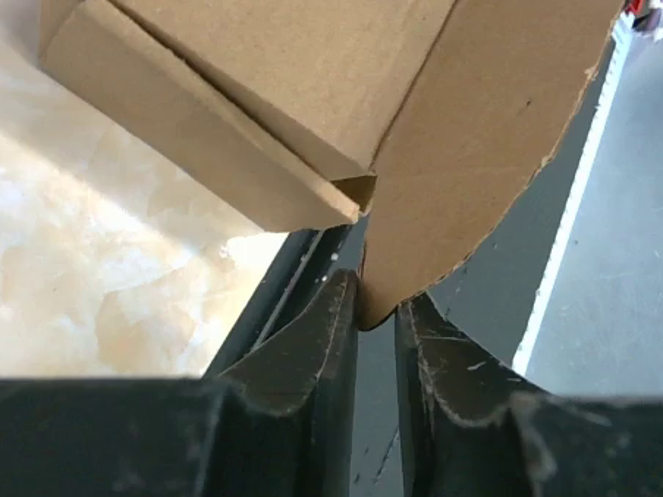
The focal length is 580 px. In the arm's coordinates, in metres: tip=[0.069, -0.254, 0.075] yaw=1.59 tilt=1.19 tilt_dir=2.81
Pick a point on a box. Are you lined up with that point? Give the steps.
Box: at (339, 35)
Spot straight below the gripper: (253, 292)
Error right in the image ≈ -0.012 m, after correcting for the viewing angle (in raw pixels, the point is right of the landing spot)
Error up in the image ≈ 0.065 m
Image right, in the arm's axes = (cos(yaw), sin(yaw)) = (cos(1.59), sin(1.59)) = (-0.019, 1.000)
Image up, in the arm's axes = (-sin(yaw), cos(yaw)) = (-1.000, -0.019)
Move = error right · image right + error up · image up = -0.012 · (-0.019, 1.000) + 0.065 · (-1.000, -0.019) = (-0.065, -0.013) m
Target = tip + move = (0.069, -0.254) + (-0.065, -0.013) = (0.004, -0.267) m
Length of the move = √((-0.065)² + (-0.013)²) = 0.066 m
Lined up (within 0.02 m)? 0.066 ≥ 0.02, so no
